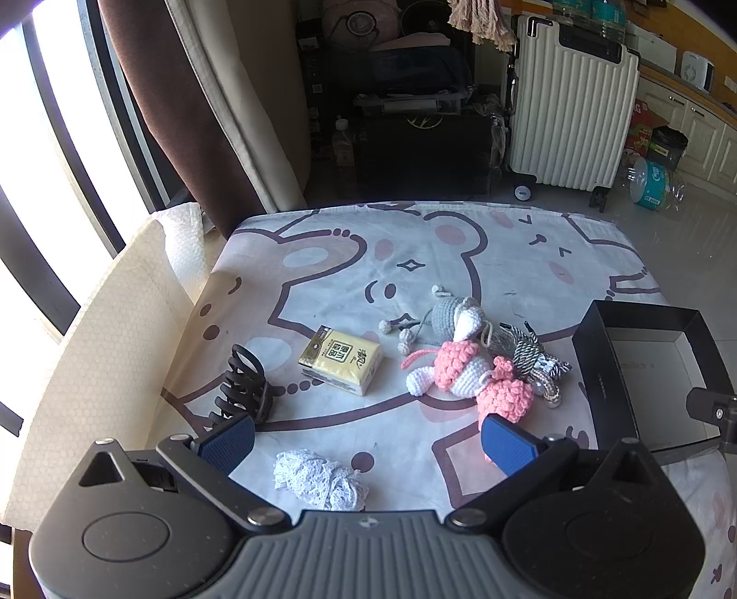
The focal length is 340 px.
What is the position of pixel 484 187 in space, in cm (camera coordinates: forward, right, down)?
(80.3, 30.7, -39.0)

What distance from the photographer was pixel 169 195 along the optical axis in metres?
0.56

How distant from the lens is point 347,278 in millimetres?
451

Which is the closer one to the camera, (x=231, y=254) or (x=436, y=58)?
(x=231, y=254)

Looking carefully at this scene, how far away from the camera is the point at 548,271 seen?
436 mm

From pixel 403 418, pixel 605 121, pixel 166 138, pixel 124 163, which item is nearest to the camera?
pixel 403 418

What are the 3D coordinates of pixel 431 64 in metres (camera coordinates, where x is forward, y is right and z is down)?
(0.650, 0.161, -0.681)

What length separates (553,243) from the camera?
473mm

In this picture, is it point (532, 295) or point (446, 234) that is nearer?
point (532, 295)

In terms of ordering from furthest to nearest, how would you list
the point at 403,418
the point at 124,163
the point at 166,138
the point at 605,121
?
the point at 605,121, the point at 124,163, the point at 166,138, the point at 403,418

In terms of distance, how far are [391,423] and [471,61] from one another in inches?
49.76

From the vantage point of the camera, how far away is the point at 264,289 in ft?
1.50

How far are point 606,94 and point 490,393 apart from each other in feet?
2.87

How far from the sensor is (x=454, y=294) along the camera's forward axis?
41.8 cm

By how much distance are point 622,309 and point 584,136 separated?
0.68 meters

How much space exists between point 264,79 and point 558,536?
61.1 cm

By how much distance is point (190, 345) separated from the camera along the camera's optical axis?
0.41 metres

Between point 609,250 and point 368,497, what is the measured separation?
1.725 ft

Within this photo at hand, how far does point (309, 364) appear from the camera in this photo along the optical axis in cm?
34.5

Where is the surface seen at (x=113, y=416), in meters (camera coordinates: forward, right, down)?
(0.284, -0.269, 0.085)

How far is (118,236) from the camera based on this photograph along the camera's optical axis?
15.88 inches

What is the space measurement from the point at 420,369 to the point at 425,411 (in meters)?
0.04
